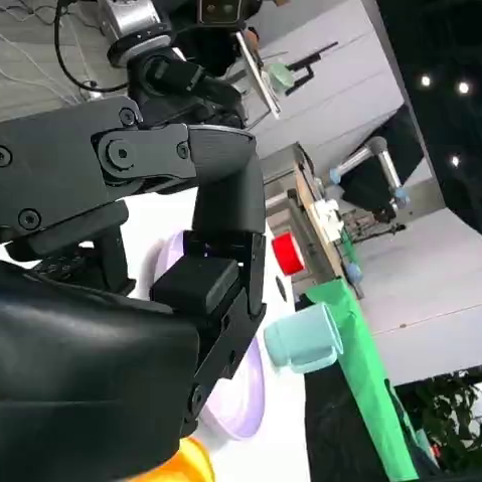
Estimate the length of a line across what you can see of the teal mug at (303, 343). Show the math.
Physical span: about 8.6 cm
Edge pixels: (292, 315), (314, 371)
Span in the image = sqrt((314 - 292)^2 + (371 - 315)^2) = 60 px
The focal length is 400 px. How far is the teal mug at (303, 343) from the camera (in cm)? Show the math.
Depth = focal length * physical span / span in the image = 400 * 8.6 / 60 = 57.3 cm
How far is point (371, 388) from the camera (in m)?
0.917
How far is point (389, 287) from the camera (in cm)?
279.1
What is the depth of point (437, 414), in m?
3.831
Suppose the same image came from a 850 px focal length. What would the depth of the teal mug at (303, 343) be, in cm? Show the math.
Depth = focal length * physical span / span in the image = 850 * 8.6 / 60 = 121.8 cm
